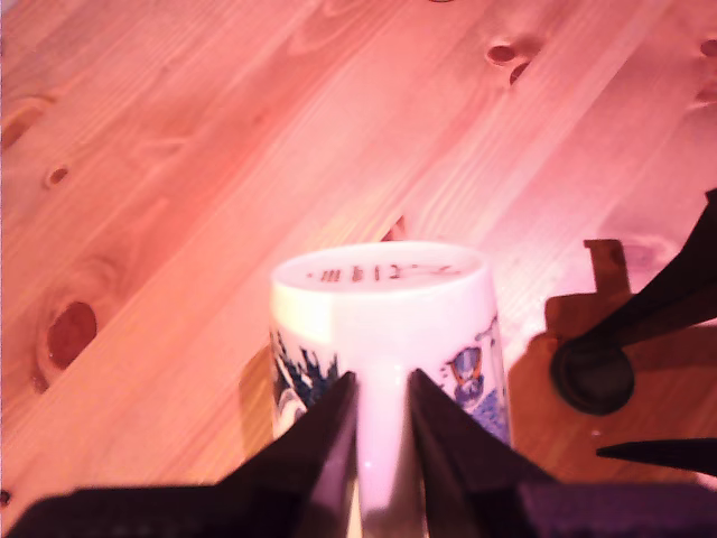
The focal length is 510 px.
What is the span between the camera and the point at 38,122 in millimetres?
330

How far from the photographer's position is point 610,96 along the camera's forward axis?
311 mm

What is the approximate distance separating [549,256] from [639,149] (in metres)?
0.086

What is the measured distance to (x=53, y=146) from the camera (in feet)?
1.065

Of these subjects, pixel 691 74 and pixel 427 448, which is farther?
pixel 691 74

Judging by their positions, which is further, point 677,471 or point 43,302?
point 43,302

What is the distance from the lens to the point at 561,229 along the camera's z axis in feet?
0.955

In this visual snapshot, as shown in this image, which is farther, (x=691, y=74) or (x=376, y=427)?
(x=691, y=74)

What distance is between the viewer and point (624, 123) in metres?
0.306

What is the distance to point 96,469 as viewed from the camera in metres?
0.272

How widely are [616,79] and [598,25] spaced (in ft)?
0.133

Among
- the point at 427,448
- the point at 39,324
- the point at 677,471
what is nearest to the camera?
the point at 427,448

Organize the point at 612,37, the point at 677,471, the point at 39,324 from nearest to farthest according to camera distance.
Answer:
the point at 677,471
the point at 39,324
the point at 612,37

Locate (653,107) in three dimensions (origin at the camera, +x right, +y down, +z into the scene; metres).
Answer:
(0.170, -0.104, 0.307)

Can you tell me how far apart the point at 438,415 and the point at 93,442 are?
0.800 ft

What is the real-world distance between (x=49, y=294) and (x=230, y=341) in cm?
11.3

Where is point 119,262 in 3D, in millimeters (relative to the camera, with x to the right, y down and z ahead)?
(-148, -10, 301)

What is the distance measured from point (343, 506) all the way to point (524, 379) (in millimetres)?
186

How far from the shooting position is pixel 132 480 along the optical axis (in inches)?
10.59

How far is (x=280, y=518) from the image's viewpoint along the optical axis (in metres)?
0.067

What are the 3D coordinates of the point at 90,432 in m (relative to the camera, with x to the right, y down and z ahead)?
(-0.152, 0.083, 0.277)

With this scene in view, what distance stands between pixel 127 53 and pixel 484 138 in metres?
0.242

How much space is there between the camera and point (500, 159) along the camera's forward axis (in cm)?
30.4
